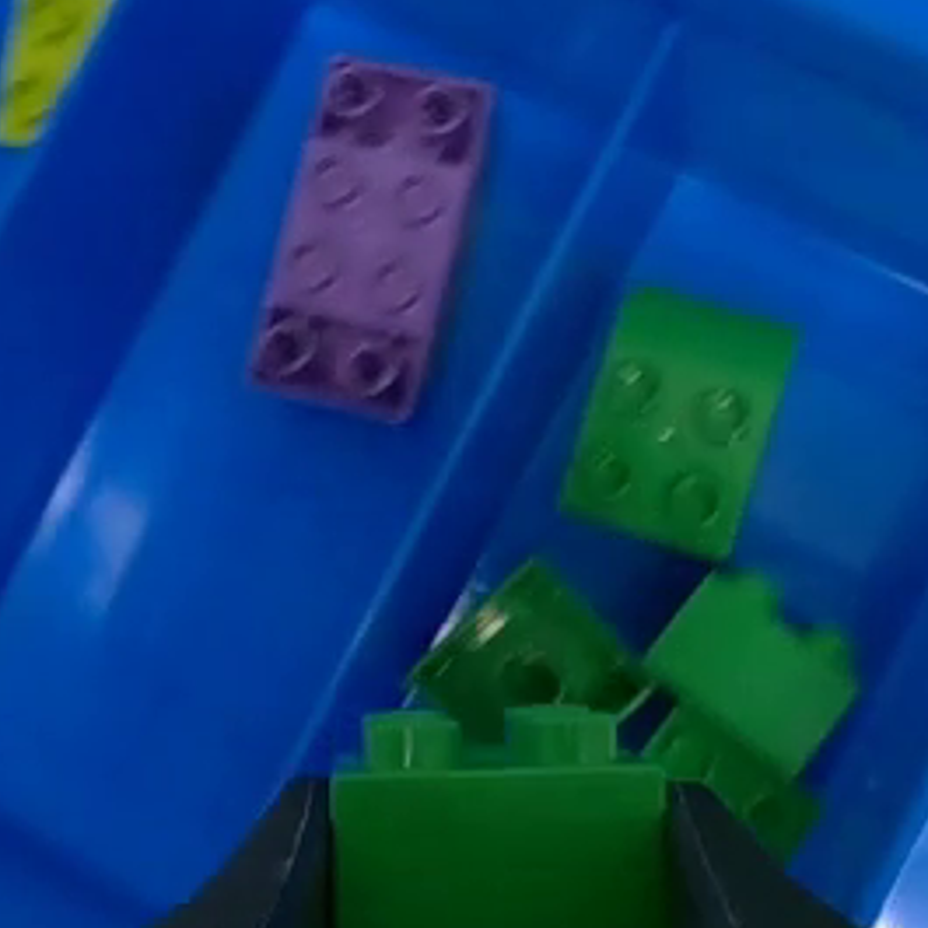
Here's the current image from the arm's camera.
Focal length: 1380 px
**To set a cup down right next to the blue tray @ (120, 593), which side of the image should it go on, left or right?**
Left.

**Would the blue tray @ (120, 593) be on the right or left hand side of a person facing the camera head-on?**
Right.

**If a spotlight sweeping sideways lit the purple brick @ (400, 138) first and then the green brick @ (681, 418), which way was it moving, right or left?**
Right.

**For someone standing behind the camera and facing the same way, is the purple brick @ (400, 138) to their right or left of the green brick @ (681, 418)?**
Left.

